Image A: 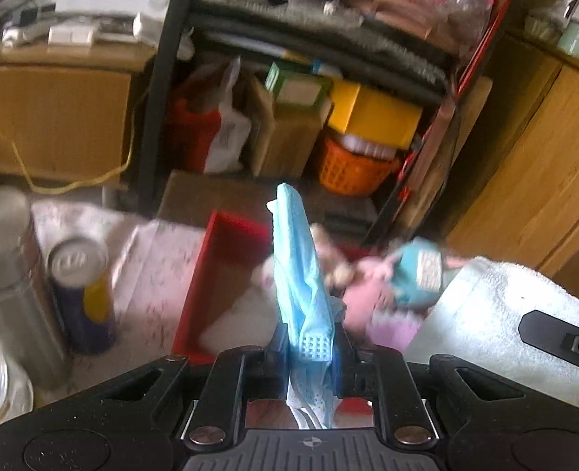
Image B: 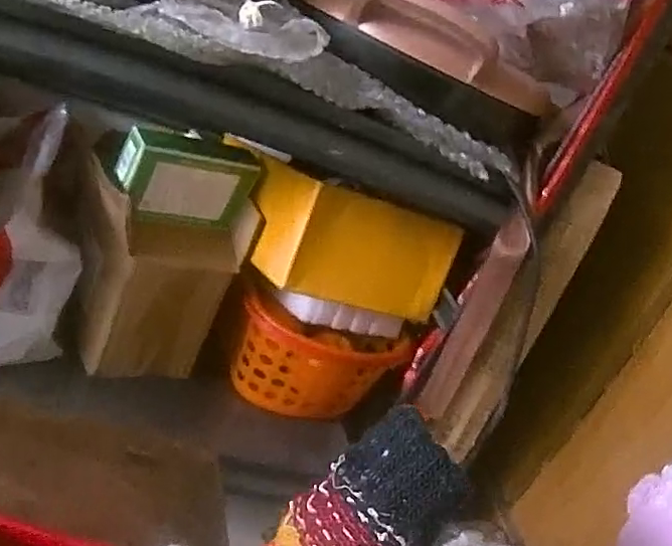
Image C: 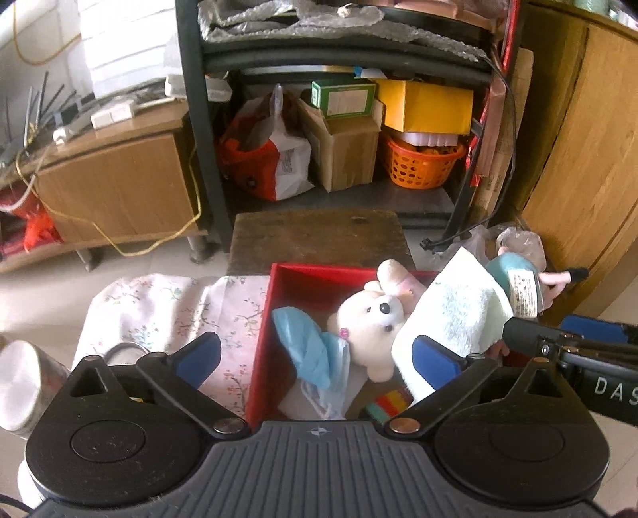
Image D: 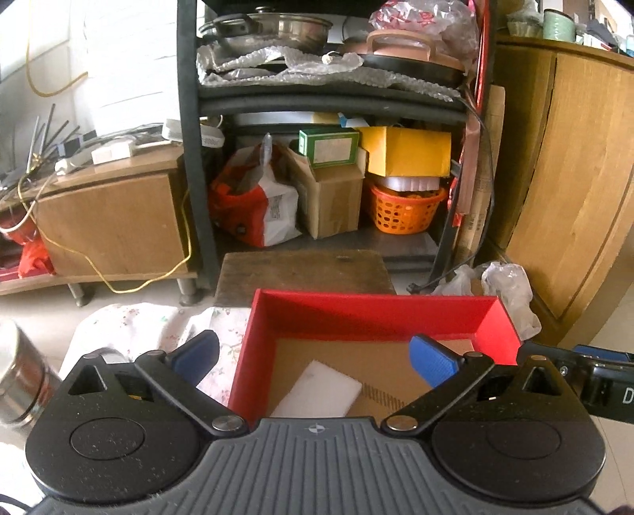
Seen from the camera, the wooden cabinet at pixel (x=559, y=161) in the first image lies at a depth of 590 millimeters.
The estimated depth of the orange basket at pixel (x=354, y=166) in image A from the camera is 850 millimeters.
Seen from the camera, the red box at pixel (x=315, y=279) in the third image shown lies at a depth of 322 millimeters.
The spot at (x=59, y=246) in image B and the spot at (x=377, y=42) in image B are 357 millimeters apart.
